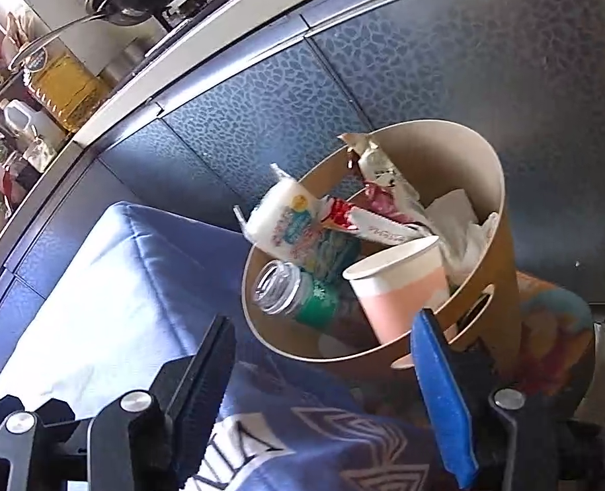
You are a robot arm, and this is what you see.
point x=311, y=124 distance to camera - 54.5 cm
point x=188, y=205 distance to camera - 93.6 cm
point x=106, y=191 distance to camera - 96.6 cm
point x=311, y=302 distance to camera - 29.3 cm
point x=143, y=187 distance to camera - 96.1 cm
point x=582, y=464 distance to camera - 6.1 cm
